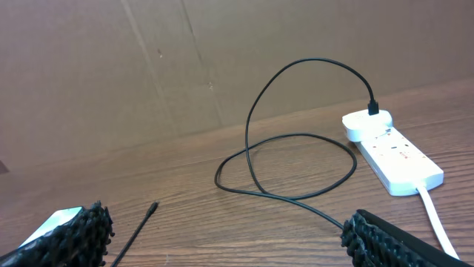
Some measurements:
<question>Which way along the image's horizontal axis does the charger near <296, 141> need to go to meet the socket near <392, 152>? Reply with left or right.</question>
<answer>right</answer>
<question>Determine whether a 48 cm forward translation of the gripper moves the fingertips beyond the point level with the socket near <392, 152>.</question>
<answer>Yep.</answer>
